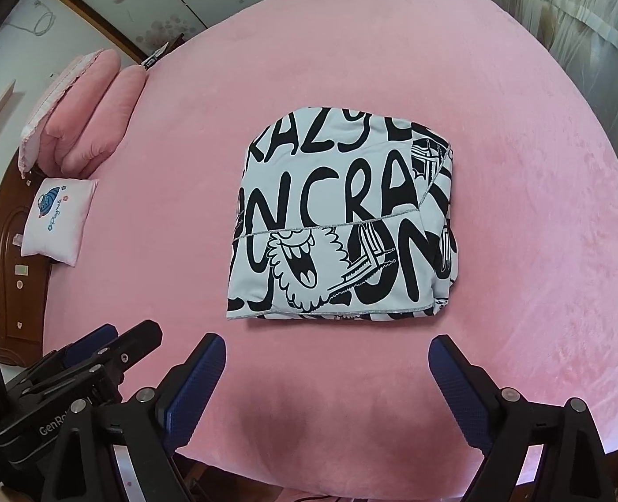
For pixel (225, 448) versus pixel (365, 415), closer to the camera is pixel (365, 415).
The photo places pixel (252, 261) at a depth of thirty-four centimetres.
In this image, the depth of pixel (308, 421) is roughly thirty-one centimetres.
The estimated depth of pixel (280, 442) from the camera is thirty-two centimetres.
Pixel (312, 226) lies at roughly thirty-three centimetres from the camera.
